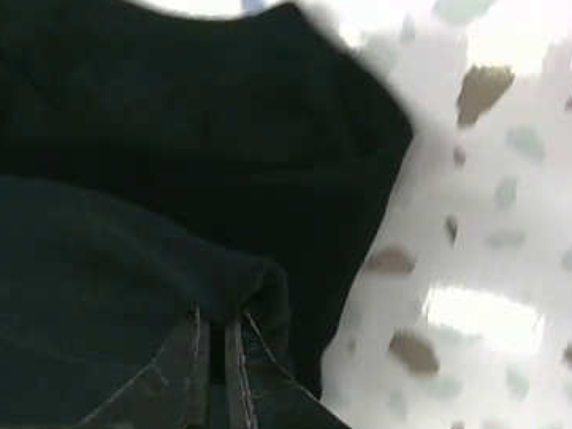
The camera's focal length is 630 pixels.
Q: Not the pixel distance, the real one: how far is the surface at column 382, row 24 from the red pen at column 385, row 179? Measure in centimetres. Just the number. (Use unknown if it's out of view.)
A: unknown
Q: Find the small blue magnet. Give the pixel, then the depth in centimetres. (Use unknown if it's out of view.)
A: unknown
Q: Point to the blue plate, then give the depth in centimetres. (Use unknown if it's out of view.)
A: unknown
